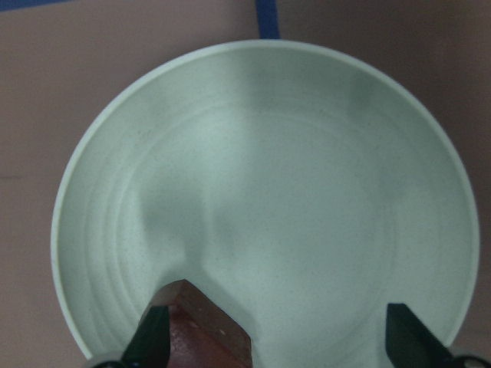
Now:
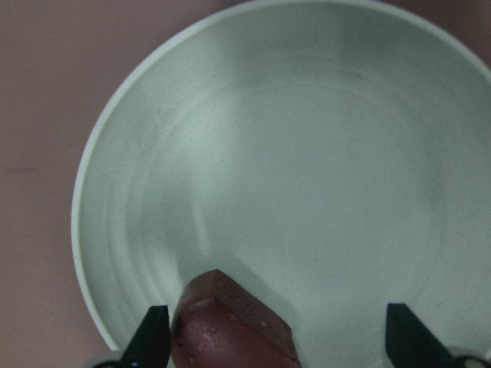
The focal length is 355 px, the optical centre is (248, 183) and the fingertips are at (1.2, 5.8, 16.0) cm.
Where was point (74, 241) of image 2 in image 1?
[53, 246]
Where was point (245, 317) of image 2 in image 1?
[205, 325]
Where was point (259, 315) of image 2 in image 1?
[220, 324]
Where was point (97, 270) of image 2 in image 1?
[72, 275]
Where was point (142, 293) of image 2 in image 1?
[114, 298]
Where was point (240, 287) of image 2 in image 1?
[205, 297]
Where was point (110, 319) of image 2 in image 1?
[82, 320]
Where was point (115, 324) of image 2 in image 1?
[86, 326]
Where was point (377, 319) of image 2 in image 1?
[331, 333]
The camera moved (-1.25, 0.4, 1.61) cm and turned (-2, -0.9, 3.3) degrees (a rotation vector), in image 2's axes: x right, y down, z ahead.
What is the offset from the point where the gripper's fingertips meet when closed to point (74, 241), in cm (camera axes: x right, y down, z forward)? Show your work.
Same point in image 1: (53, 246)
Lens distortion: small
Without the rotation = (53, 246) rotated by (2, 0.9, -3.3) degrees = (65, 244)
Shift in x = 65 - 74 = -9 px, too small to triangulate
Estimated depth ≈ 15.0 cm
Right of the camera = (x - centre x) * depth / focal length = (74 - 248) * 15.0 / 355 = -7.4 cm
Down from the camera = (y - centre y) * depth / focal length = (241 - 183) * 15.0 / 355 = 2.5 cm
Offset = (right, down, depth) - fingertips = (-7.4, 2.5, 15.0) - (1.2, 5.8, 16.0) = (-8.6, -3.3, -1.0) cm
Would closing now pinch that exact spot? no
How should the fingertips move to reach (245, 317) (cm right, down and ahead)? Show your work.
Same point in image 1: (205, 325)
Lens distortion: small
Without the rotation = (205, 325) rotated by (2, 0.9, -3.3) degrees = (219, 313)
Shift in x = 219 - 245 = -26 px
Pixels from centre = 219 - 248 = -29 px
Depth = (focal length * move right - pixels from centre * move ahead) / shift = (355 * (-1.25) - (-29) * 1.61) / (-26) = (-443.75 - (-46.69)) / (-26) = -397.06 / (-26) = 15.3 cm
Right of the camera = (x - centre x) * depth / focal length = (245 - 248) * 15.3 / 355 = -0.1 cm
Down from the camera = (y - centre y) * depth / focal length = (317 - 183) * 15.3 / 355 = 5.8 cm
Offset = (right, down, depth) - fingertips = (-0.1, 5.8, 15.3) - (1.2, 5.8, 16.0) = (-1.3, 0.0, -0.7) cm
Would closing now pinch that exact spot? yes
